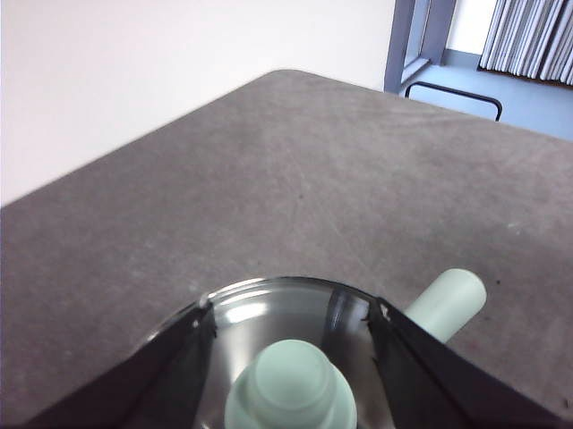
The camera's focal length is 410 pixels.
[request] Suppose a depth sensor's output is colored so far things are bright and near things are dark. Which of the knob near x=291, y=393 or the lid near x=269, y=313 shows up darker?
[reply] the knob
[request] Is the claim 'the lid near x=269, y=313 is nearer the camera than the knob near x=291, y=393' false?
[reply] yes
